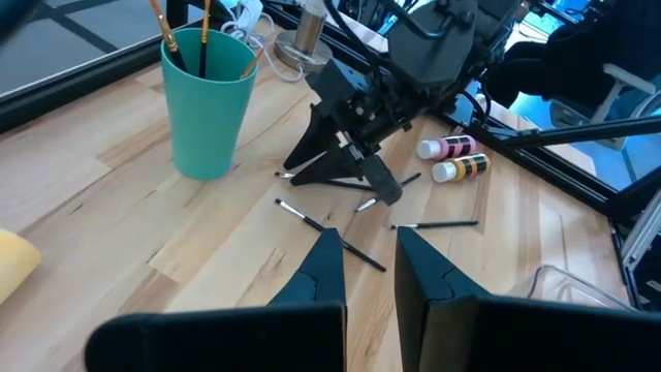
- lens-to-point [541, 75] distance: 186.7 centimeters.
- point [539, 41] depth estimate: 182.9 centimeters.
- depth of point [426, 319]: 6.4 centimeters.
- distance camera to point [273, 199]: 36.7 centimeters.
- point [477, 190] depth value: 50.4 centimeters.
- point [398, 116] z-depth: 34.2 centimeters.
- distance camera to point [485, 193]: 50.7 centimeters.
